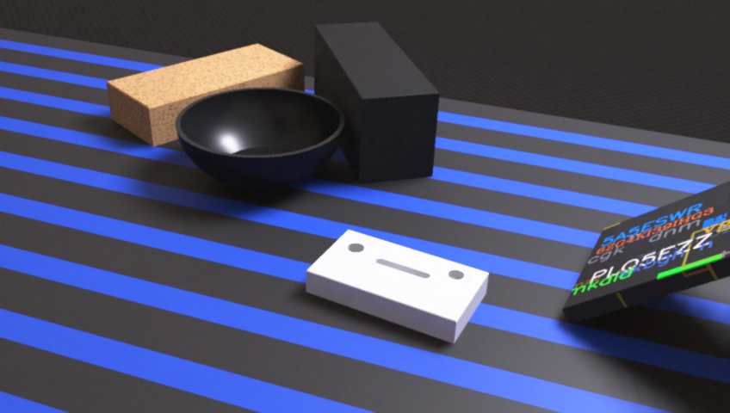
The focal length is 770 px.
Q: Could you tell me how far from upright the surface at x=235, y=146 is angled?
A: 56°
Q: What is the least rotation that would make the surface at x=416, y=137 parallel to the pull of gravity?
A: 0°
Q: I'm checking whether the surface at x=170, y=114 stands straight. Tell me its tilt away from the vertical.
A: 0°
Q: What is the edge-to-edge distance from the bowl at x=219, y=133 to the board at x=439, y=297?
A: 5.7 cm
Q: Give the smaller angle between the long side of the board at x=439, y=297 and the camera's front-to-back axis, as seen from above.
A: 64°
